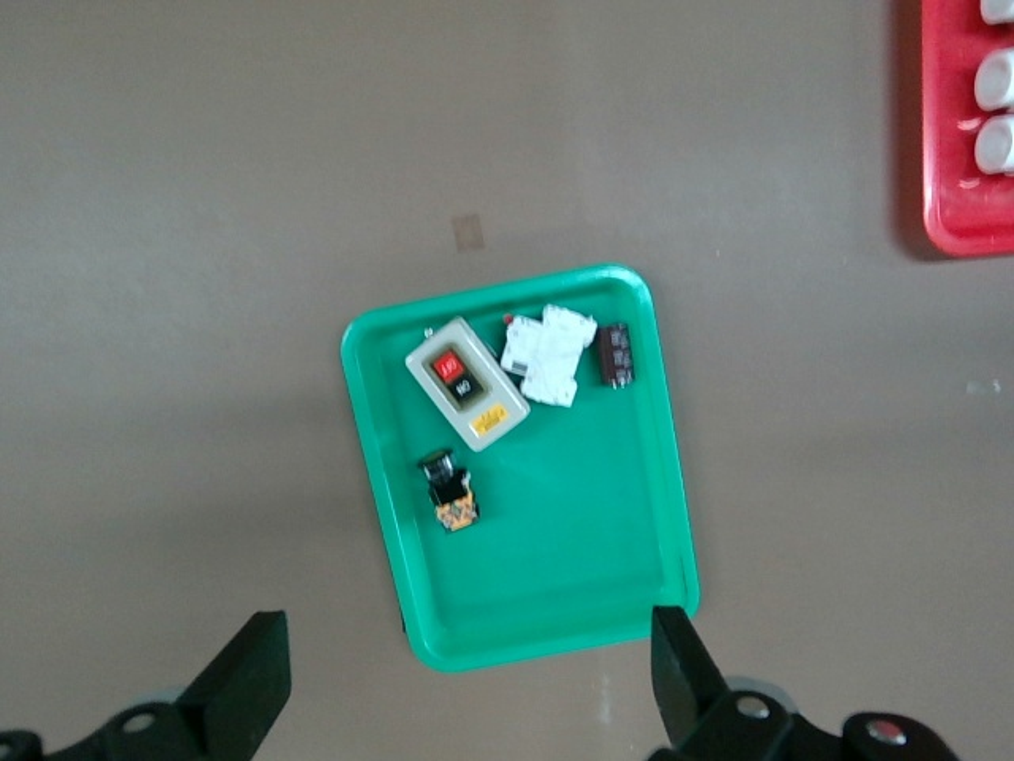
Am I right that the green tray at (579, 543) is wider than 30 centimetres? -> nope
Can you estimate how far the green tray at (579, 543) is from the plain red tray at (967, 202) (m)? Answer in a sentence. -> Taking depth into account, the plain red tray at (967, 202) and the green tray at (579, 543) are 0.444 metres apart.
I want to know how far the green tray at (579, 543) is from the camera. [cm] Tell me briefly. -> The depth of the green tray at (579, 543) is 56.1 centimetres.
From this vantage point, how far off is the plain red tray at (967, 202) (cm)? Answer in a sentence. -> The range from the camera to the plain red tray at (967, 202) is 51.6 centimetres.
